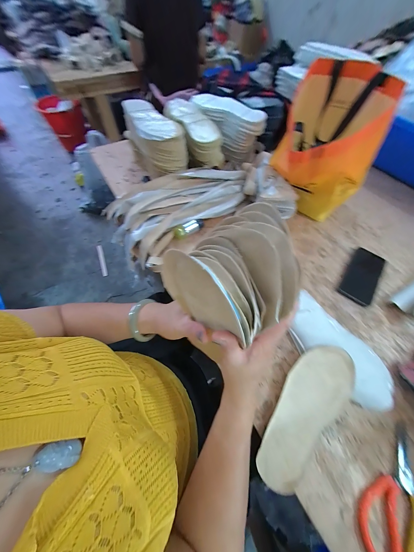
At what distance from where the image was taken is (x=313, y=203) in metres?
0.527

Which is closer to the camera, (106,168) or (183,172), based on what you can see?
(183,172)

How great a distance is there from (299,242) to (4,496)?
61.5 centimetres

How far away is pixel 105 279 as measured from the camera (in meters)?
1.252

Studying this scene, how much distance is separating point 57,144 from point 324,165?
8.562 feet

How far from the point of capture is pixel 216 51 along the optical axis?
1499mm

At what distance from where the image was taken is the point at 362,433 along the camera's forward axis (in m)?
0.331

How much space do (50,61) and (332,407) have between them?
217.2 centimetres

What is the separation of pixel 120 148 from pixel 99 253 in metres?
0.833

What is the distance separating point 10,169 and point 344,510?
8.765 feet

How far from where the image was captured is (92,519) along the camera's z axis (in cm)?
14.6

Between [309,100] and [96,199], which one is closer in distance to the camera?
[309,100]

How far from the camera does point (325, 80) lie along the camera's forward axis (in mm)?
465

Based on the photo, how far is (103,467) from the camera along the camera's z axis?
16.9 centimetres

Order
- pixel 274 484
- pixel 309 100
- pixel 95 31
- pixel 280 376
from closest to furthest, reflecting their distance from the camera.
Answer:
1. pixel 274 484
2. pixel 280 376
3. pixel 309 100
4. pixel 95 31

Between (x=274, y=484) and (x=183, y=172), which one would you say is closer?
(x=274, y=484)

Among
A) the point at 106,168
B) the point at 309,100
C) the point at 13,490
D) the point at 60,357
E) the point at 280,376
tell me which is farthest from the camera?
the point at 106,168

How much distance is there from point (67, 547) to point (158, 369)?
9.51 inches

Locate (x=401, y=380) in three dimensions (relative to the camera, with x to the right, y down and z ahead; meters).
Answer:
(0.377, 0.202, 0.369)

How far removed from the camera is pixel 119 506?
0.160 meters

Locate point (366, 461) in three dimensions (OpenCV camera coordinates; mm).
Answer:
(262, 305, 313)

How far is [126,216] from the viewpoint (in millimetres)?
521

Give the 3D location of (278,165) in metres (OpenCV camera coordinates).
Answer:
(0.197, -0.305, 0.525)
